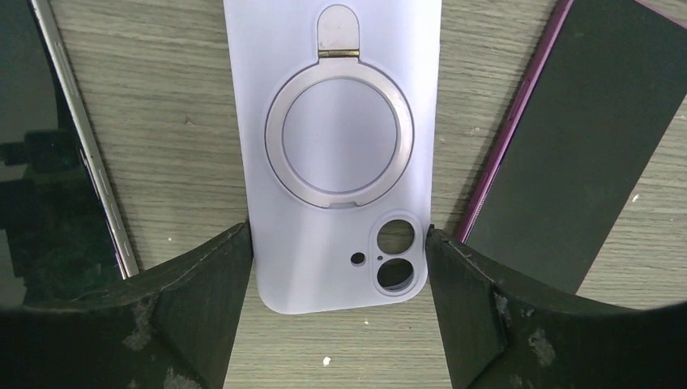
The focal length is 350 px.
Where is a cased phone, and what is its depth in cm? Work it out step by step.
Position in the image: (334, 61)
Edge pixels: (242, 156), (432, 156)
Size in the image = 432 − 242 = 190 px
True size ≈ 7.4 cm
Distance from the camera = focal length × true size ÷ size in the image = 350 × 7.4 ÷ 190 = 13.6 cm
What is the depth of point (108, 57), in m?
0.13
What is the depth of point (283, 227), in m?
0.14
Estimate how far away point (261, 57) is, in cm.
12.2
